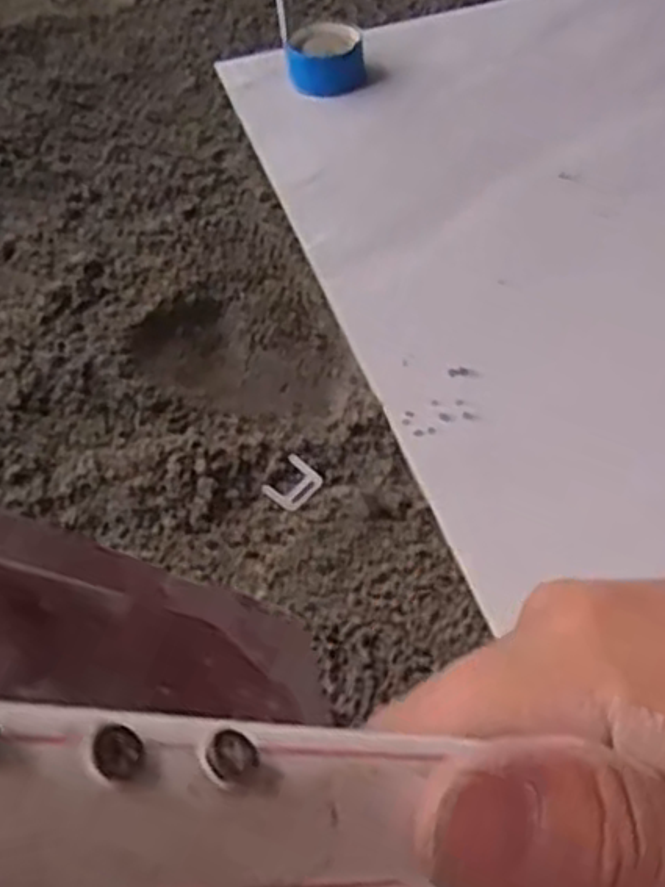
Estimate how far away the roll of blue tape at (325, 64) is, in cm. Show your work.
Opposite edges: (284, 60), (365, 60)
Real size ≈ 7.9 cm
Apparent size = 365 - 284 = 81 px
Focal length ≈ 1000 px
Depth = focal length × real size / apparent size = 1000 × 7.9 / 81 = 97.5 cm
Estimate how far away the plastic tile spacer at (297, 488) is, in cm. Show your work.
Opposite edges: (310, 465), (274, 507)
Real size ≈ 3.6 cm
Apparent size = √((310 - 274)² + (507 - 465)²) = 55 px
Depth = focal length × real size / apparent size = 1000 × 3.6 / 55 = 65.5 cm
